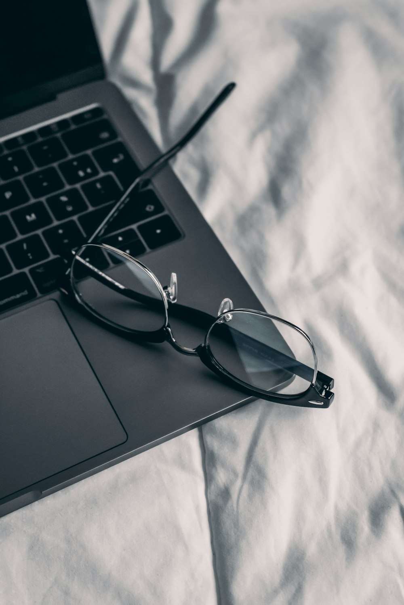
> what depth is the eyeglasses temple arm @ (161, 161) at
~0.426 metres.
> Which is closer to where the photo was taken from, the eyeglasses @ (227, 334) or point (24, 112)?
The eyeglasses @ (227, 334).
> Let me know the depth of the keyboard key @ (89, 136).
~0.430 metres.
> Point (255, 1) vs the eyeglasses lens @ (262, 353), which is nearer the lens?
The eyeglasses lens @ (262, 353).
